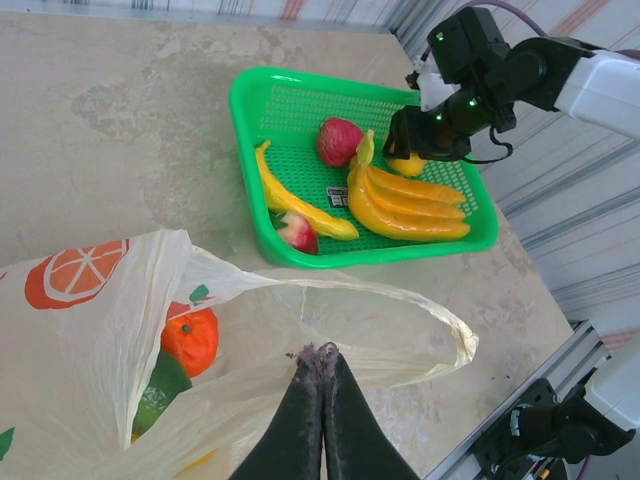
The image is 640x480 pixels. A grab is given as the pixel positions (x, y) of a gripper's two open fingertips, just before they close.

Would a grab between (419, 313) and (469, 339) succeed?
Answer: Yes

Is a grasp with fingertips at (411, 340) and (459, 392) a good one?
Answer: No

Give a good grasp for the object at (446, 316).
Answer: [[424, 318], [470, 367]]

